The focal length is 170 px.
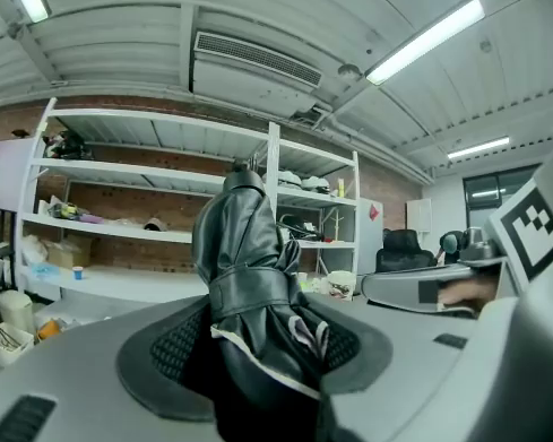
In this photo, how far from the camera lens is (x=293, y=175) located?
4.759 feet

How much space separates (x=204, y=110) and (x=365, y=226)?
2264 mm

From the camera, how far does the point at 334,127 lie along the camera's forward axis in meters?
2.088

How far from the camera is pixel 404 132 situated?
246.4cm

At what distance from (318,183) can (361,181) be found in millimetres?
1565

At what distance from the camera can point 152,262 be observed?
55.09 inches

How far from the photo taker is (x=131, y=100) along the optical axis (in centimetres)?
125.2

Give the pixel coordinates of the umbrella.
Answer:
(250, 261)

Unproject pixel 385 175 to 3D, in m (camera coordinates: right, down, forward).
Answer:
(2.141, -0.849, 3.060)

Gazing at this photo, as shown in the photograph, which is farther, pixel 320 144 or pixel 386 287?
pixel 320 144

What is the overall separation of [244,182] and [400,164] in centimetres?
387.7

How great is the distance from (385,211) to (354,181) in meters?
1.812

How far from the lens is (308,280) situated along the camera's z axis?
172.1cm

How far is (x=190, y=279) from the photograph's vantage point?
4.503 ft

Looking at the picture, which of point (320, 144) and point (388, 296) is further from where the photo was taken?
point (320, 144)

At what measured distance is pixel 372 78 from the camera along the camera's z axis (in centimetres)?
116.1

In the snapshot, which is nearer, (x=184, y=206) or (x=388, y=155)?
(x=184, y=206)

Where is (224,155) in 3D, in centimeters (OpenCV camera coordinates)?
(-54.0, -69.7, 167.0)
